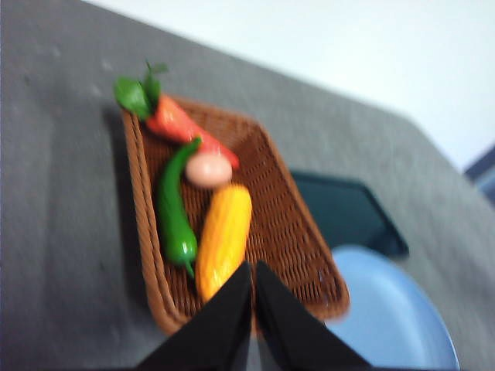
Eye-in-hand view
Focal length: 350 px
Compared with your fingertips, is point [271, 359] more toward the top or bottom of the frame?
bottom
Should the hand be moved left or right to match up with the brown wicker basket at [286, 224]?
right
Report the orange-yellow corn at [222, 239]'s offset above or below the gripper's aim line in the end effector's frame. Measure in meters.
down: 0.092 meters
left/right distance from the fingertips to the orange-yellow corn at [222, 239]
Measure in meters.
left: 0.030 meters
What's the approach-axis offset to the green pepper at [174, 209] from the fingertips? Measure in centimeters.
about 20.3 centimeters
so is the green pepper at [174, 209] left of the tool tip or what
yes
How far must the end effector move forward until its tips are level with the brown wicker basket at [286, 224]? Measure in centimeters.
about 26.2 centimeters
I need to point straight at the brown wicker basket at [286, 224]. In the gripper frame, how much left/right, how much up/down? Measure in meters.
right: 0.038 meters, then down: 0.114 meters
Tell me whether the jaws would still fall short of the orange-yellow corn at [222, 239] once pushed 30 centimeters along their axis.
no
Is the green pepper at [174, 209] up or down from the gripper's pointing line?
down
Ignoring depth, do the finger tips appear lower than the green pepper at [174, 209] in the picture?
yes
